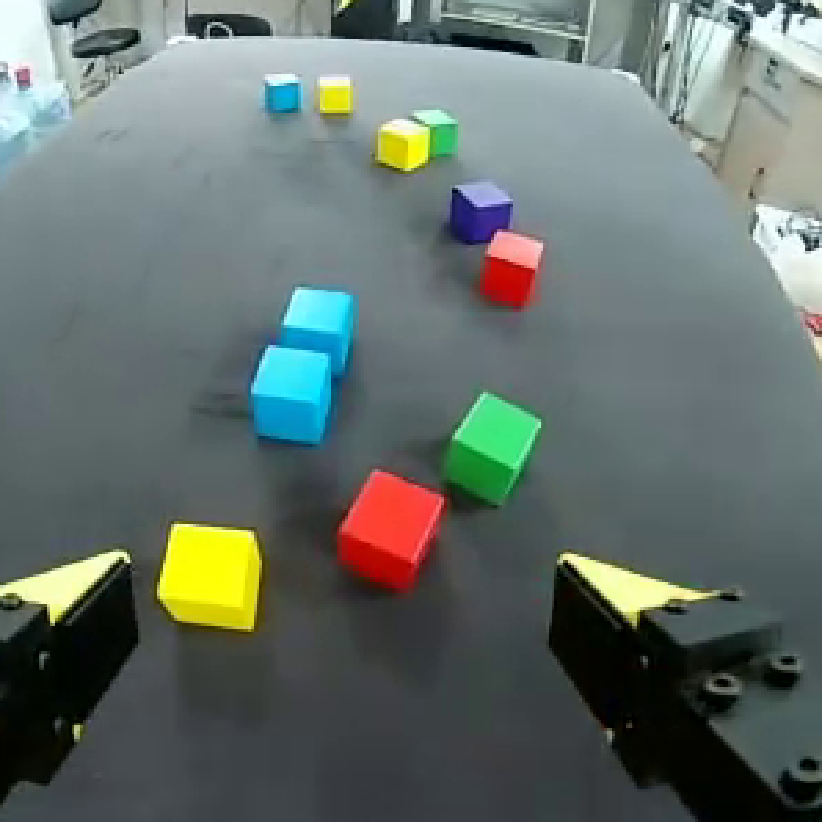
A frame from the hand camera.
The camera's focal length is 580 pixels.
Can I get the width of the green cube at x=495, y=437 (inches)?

1.3

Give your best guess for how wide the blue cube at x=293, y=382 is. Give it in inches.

1.4

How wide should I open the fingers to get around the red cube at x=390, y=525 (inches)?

1.2

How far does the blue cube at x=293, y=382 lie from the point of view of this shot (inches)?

10.0

